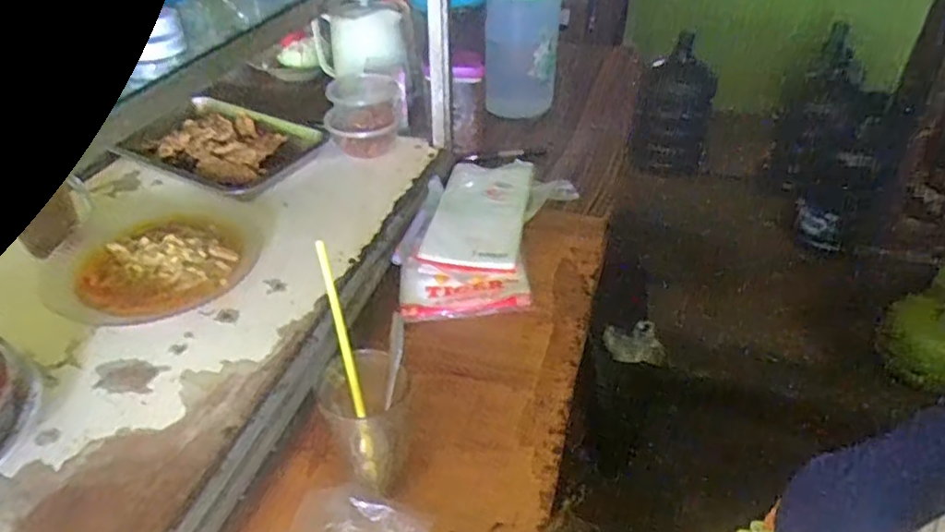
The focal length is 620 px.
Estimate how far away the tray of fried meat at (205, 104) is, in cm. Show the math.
Edge pixels: (110, 151), (326, 136)
Physical size: about 33.0 cm
Size in the image = sqrt((326 - 110)^2 + (151 - 136)^2) = 217 px
Distance = focal length * physical size / size in the image = 620 * 33.0 / 217 = 94.3 cm
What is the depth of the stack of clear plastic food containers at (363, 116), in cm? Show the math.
Edge pixels: (364, 73), (364, 158)
Physical size: about 13.1 cm
Size in the image = 158 - 73 = 85 px
Distance = focal length * physical size / size in the image = 620 * 13.1 / 85 = 95.6 cm
